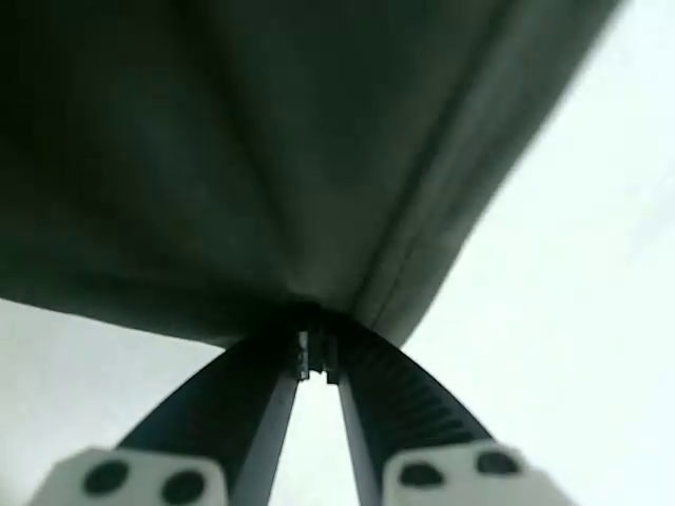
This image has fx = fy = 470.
The extra depth of pixel (x=475, y=364) over pixel (x=566, y=44) is 4.0 cm.
The camera is separated from pixel (x=506, y=53) by 10.2 cm.
The distance between the lens and pixel (x=442, y=447) is 8.4 cm.
Pixel (x=329, y=302) sits 13.3 cm from the camera.
From where the picture was taken, pixel (x=615, y=354) is about 13.6 cm away.
